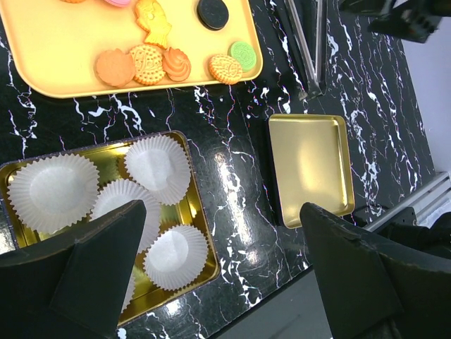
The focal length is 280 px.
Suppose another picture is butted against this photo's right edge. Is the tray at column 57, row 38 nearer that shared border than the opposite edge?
no

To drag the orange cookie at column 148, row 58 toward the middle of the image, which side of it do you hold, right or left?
right

